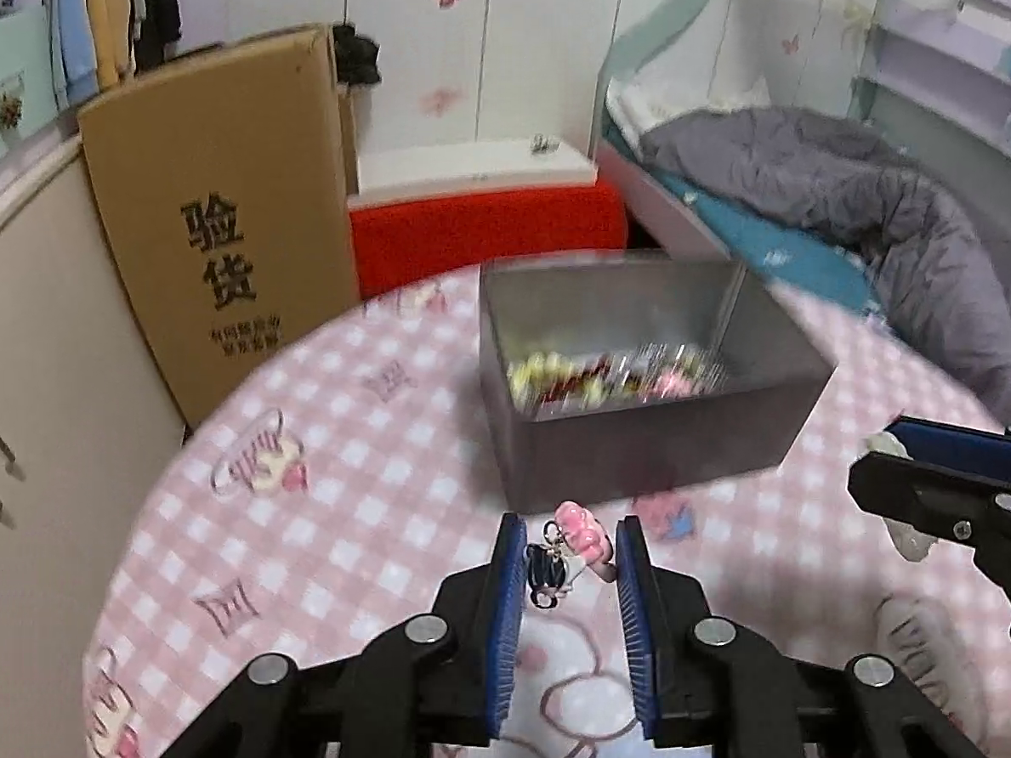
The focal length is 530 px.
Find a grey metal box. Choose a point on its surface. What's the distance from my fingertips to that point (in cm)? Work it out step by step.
Where the fingertips would meet: at (570, 541), depth ≈ 13.1 cm
Grey metal box: at (575, 308), depth ≈ 26.3 cm
Forward = object depth − fingertip depth = 26.3 − 13.1 = 13.2 cm
Right of the fingertips ≈ 0.2 cm
Down from the fingertips ≈ -8.3 cm
Total distance = √(forward² + right² + down²) = √(13.2² + 0.2² + (-8.3)²) = 15.6 cm
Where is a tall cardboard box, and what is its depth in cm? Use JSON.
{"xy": [216, 159], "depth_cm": 61.0}
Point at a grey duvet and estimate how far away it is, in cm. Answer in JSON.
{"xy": [967, 293], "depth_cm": 69.0}
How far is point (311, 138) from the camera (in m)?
0.669
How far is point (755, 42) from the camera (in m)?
1.412
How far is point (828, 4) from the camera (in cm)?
132.8
